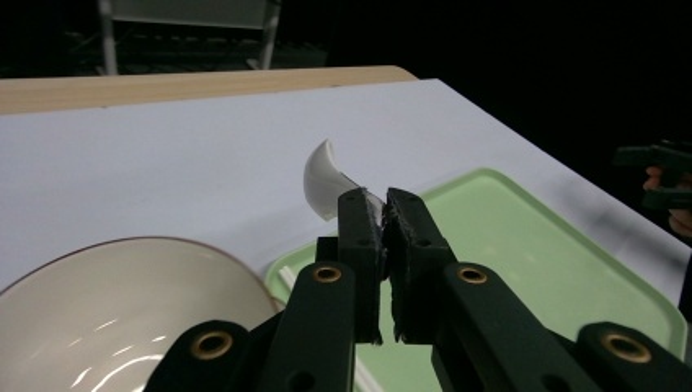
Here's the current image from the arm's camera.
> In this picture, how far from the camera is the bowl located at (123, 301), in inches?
Close to 6.7 in.
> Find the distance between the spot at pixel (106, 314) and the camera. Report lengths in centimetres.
It's roughly 16.8 cm from the lens.
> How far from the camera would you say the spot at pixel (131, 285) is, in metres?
Close to 0.171 m.
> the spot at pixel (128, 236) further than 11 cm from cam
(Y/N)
Y.
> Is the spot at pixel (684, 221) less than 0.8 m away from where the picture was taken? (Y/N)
Y.
